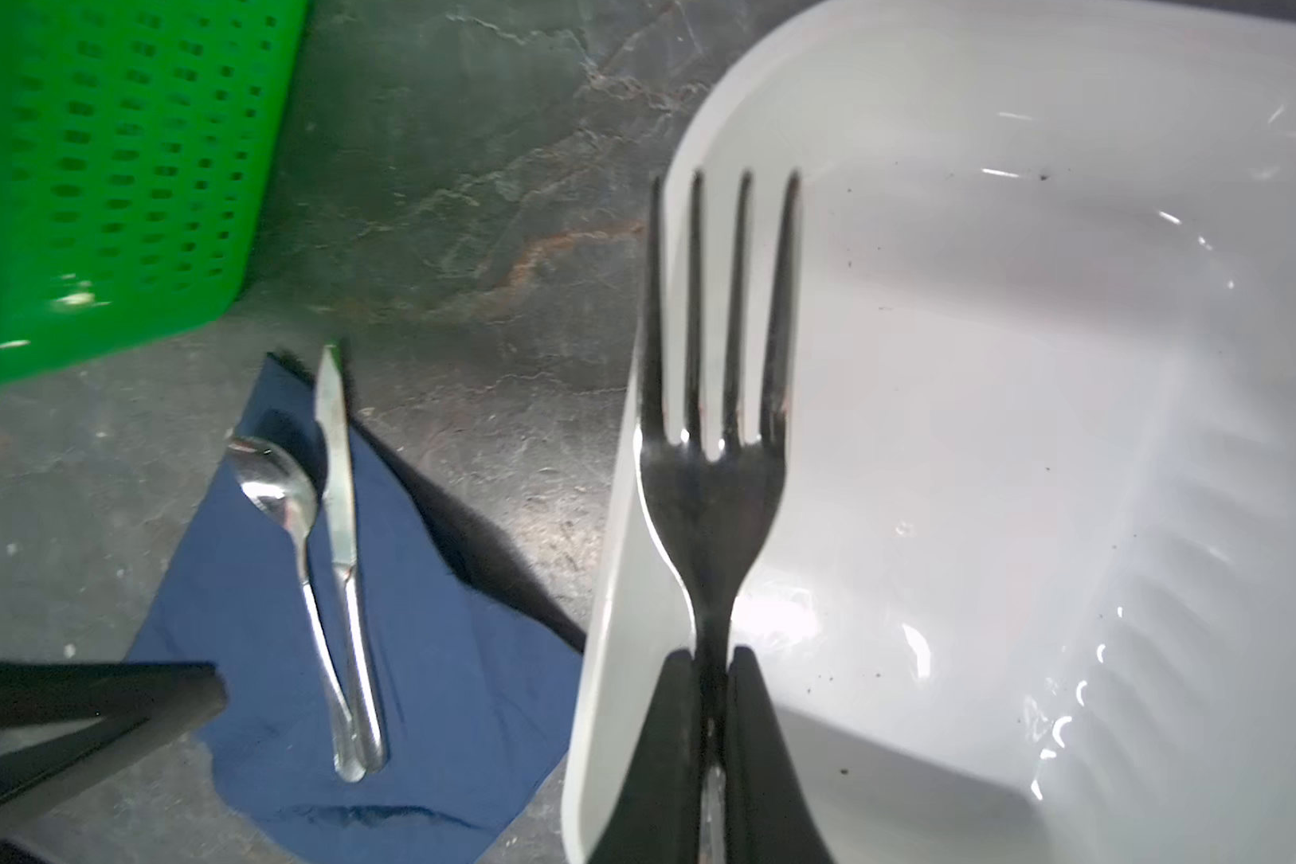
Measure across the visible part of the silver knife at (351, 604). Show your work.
True size ≈ 18.4 cm
Edge pixels: (322, 354), (371, 771)
Apparent size = √((371 − 322)² + (771 − 354)²) = 420 px
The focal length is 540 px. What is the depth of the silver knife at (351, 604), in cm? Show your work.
Depth = focal length × true size ÷ apparent size = 540 × 18.4 ÷ 420 = 23.7 cm
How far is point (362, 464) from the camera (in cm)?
22.3
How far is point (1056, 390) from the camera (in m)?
0.16
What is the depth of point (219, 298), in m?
0.21
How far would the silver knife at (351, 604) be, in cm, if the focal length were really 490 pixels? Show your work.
Depth = focal length × true size ÷ apparent size = 490 × 18.4 ÷ 420 = 21.5 cm
